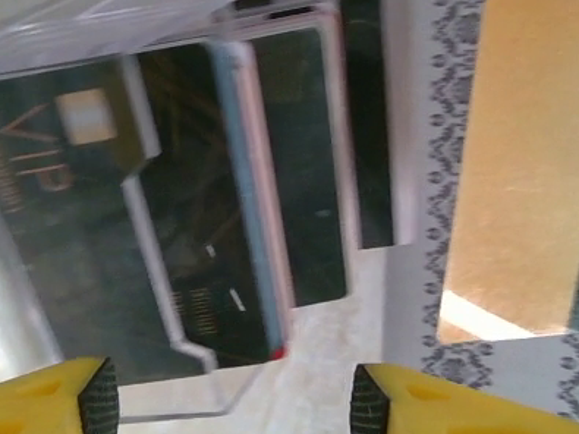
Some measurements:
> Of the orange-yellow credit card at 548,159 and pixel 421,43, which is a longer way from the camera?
Pixel 421,43
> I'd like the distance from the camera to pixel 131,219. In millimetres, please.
122 millimetres
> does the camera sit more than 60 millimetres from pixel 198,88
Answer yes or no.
Yes
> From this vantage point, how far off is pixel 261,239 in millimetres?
133 millimetres
